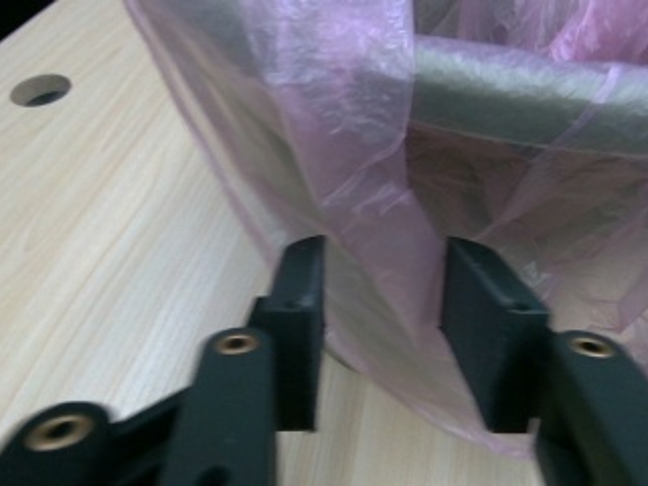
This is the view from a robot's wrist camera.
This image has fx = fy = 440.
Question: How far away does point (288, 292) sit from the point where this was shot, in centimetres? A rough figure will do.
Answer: 8 centimetres

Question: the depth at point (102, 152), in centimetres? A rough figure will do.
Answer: 35 centimetres

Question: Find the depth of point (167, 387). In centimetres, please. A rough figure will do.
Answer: 24 centimetres

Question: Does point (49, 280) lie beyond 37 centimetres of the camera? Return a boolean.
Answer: False

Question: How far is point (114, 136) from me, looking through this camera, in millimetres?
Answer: 359 millimetres

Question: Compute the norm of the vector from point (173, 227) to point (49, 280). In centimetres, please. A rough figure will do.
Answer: 8 centimetres

